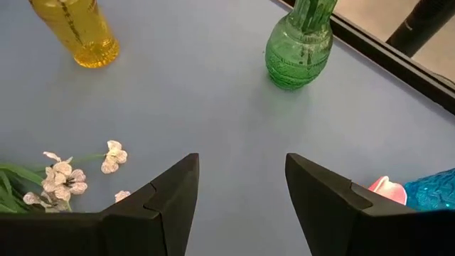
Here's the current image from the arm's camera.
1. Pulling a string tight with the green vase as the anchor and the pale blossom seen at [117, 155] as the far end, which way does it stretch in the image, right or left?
left
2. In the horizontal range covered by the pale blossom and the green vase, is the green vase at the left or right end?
right
